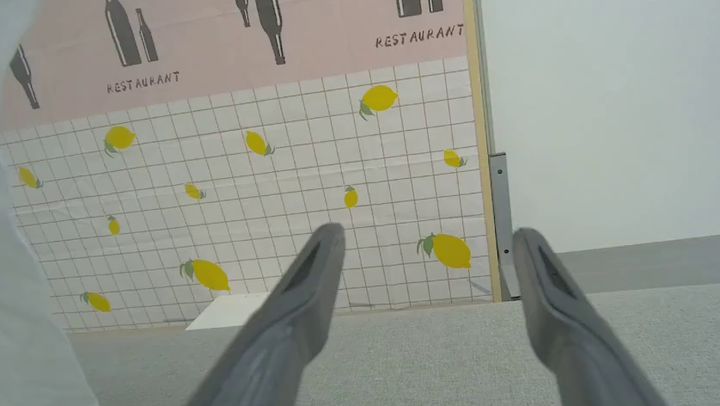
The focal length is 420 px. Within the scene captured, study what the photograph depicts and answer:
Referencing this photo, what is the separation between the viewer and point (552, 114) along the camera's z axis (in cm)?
94.9

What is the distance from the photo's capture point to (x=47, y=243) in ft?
3.737

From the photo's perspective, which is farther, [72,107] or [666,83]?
[72,107]

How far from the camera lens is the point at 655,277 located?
1010mm

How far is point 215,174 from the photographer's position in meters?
0.981

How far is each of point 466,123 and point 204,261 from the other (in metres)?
0.693

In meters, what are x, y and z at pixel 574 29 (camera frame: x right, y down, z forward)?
(0.474, -0.385, 0.882)

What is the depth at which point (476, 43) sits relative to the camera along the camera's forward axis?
0.781m

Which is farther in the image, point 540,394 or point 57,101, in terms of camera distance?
point 57,101

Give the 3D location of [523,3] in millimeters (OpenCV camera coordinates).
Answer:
(359, -439, 889)

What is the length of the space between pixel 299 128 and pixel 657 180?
0.852 metres

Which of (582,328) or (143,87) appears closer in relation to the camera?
(582,328)

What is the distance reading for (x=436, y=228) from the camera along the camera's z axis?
0.912m

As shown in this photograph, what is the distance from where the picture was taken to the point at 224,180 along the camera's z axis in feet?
3.217

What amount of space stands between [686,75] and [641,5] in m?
0.189

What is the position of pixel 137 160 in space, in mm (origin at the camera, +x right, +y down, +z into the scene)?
(-496, -96, 1007)

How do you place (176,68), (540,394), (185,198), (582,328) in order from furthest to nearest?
(185,198) > (176,68) > (540,394) > (582,328)

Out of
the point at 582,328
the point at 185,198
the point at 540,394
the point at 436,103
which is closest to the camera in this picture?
the point at 582,328

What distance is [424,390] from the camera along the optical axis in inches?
12.77

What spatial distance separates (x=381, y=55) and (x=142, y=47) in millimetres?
498

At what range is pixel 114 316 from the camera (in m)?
1.182

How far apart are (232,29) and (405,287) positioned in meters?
0.656

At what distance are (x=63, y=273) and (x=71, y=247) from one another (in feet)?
0.300
